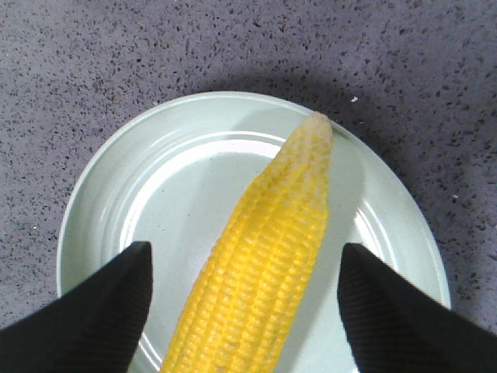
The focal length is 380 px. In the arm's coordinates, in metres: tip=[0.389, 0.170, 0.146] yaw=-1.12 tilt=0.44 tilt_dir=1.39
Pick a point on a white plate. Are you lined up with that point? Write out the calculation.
White plate: pixel (165, 183)
Spot straight below the gripper: (277, 243)
Gap right in the picture ≈ -0.075 m
Gap up in the picture ≈ 0.014 m
Picture right, in the arm's axes = (cos(yaw), sin(yaw)) = (cos(-1.12), sin(-1.12)) = (0.436, -0.900)
Picture up, in the arm's axes = (-sin(yaw), cos(yaw)) = (0.900, 0.436)
Move = gap right × picture right + gap up × picture up = -0.075 × (0.436, -0.900) + 0.014 × (0.900, 0.436) = (-0.020, 0.074) m
Target = tip + move = (0.389, 0.170) + (-0.020, 0.074) = (0.369, 0.244) m
Length of the move = √((-0.020)² + 0.074²) = 0.077 m
Lined up (within 0.02 m)? 0.077 ≥ 0.02, so no
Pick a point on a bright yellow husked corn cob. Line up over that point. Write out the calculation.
Bright yellow husked corn cob: pixel (237, 316)
Spot straight below the gripper: (277, 243)
Gap right in the picture ≈ -0.015 m
Gap up in the picture ≈ -0.031 m
Picture right, in the arm's axes = (cos(yaw), sin(yaw)) = (cos(-1.12), sin(-1.12)) = (0.436, -0.900)
Picture up, in the arm's axes = (-sin(yaw), cos(yaw)) = (0.900, 0.436)
Move = gap right × picture right + gap up × picture up = -0.015 × (0.436, -0.900) + (-0.031) × (0.900, 0.436) = (-0.034, 0.000) m
Target = tip + move = (0.389, 0.170) + (-0.034, 0.000) = (0.355, 0.170) m
Length of the move = √((-0.034)² + 0.000²) = 0.034 m
Lined up before the move (within 0.02 m)? 0.034 ≥ 0.02, so no
